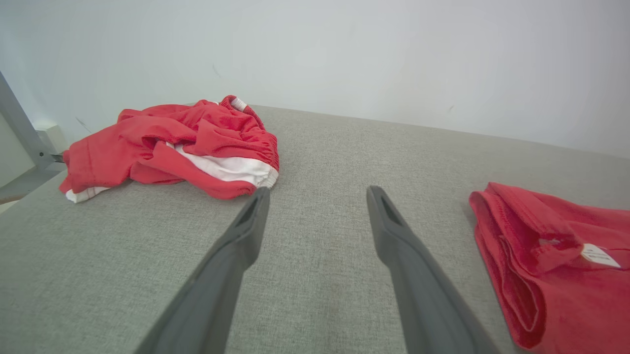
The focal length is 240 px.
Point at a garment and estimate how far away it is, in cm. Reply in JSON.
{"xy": [204, 144], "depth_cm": 21.6}
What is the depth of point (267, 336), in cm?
15.3
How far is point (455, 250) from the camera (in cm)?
20.5
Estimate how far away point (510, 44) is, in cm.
48.9
